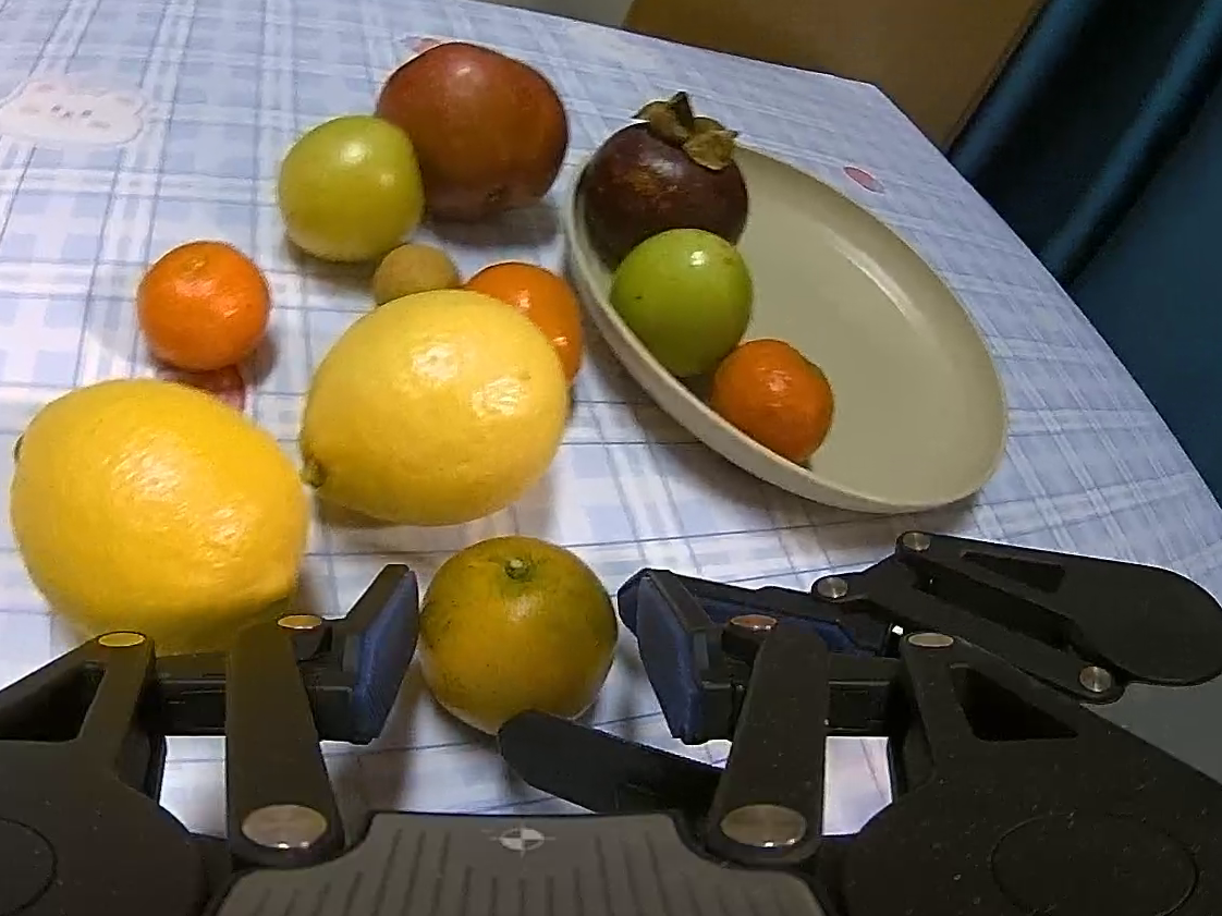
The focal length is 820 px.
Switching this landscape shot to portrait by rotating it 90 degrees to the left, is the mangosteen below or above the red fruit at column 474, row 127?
above
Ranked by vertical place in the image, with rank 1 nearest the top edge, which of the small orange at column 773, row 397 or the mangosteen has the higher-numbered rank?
the small orange
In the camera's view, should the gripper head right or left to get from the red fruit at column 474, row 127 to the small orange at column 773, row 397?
right
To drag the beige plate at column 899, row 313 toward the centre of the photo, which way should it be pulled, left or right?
left
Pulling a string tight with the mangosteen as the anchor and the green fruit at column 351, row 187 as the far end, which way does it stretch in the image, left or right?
left
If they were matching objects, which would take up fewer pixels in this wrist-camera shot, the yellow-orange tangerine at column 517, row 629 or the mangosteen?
the mangosteen
